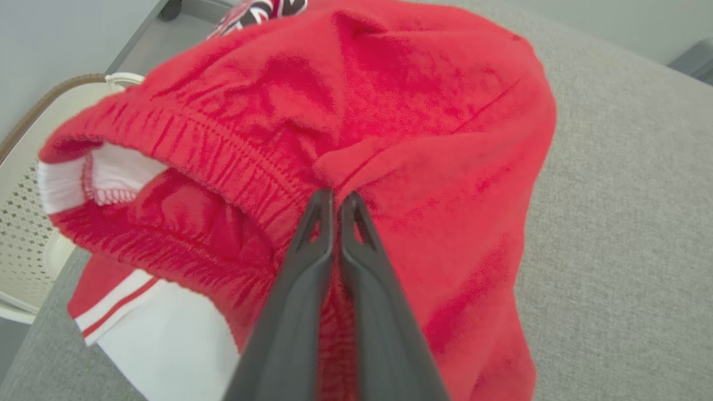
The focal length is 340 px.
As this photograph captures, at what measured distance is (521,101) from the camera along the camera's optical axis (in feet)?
0.532

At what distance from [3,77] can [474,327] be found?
0.551 meters

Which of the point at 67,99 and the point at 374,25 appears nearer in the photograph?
the point at 374,25

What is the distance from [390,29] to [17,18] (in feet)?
1.548

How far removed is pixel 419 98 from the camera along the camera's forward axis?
15.2cm

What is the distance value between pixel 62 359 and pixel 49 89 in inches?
17.51

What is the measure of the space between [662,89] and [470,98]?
0.768ft

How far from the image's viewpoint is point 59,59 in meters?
0.409

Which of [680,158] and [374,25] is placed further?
[680,158]

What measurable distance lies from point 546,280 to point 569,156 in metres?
0.088

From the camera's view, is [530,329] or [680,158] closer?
[530,329]

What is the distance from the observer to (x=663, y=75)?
0.286 meters

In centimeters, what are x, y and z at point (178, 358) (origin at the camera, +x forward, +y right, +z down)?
(14.8, -8.1, 7.3)

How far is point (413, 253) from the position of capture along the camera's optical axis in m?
0.131

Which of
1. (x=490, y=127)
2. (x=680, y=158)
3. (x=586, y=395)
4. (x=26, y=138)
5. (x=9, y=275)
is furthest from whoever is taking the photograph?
(x=26, y=138)

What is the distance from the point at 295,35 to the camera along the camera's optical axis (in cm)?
13.0

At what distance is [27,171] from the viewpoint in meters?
0.398

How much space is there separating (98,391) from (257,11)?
0.193 meters

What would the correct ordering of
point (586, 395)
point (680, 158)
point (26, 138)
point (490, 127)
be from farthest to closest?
point (26, 138), point (680, 158), point (586, 395), point (490, 127)

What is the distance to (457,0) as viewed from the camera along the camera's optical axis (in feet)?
0.886

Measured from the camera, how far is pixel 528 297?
0.639ft

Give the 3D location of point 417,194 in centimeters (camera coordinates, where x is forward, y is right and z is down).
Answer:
(13.4, 2.3, -0.2)

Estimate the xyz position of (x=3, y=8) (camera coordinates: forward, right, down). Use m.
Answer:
(0.311, -0.397, -0.216)
